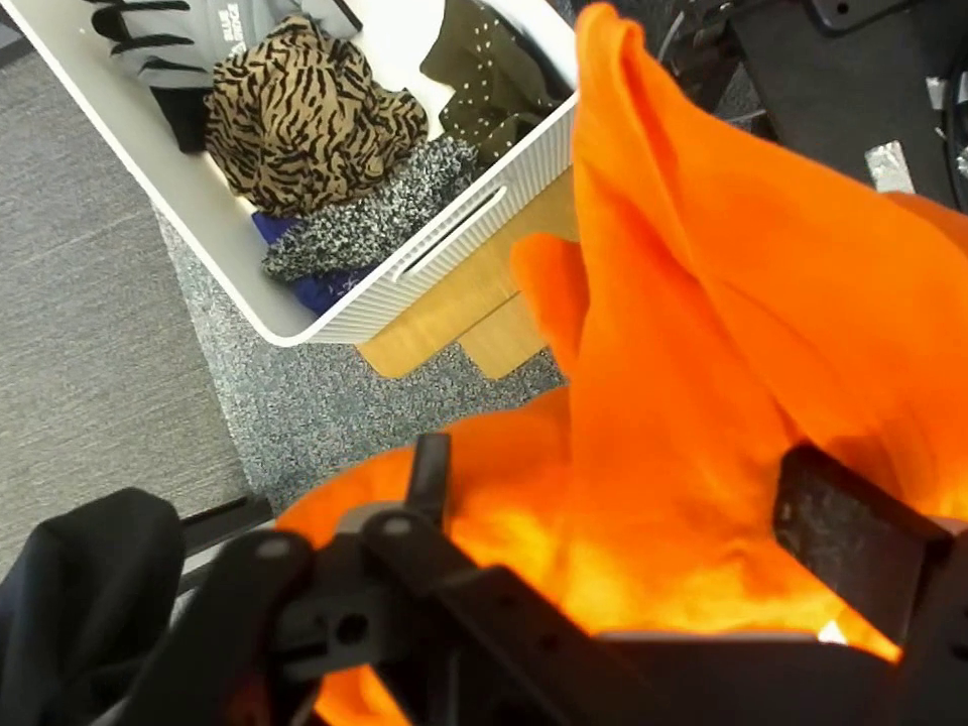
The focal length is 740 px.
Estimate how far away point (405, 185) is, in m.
0.55
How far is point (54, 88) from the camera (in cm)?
147.6
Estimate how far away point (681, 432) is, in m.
0.16
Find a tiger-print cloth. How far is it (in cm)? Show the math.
Location: (313, 132)
Opposite edges: (233, 190), (363, 56)
Apparent span = √((363 − 233)² + (190 − 56)²) = 187 px
Actual span ≈ 16.9 cm
Depth = focal length × actual span / apparent span = 740 × 16.9 / 187 = 66.9 cm
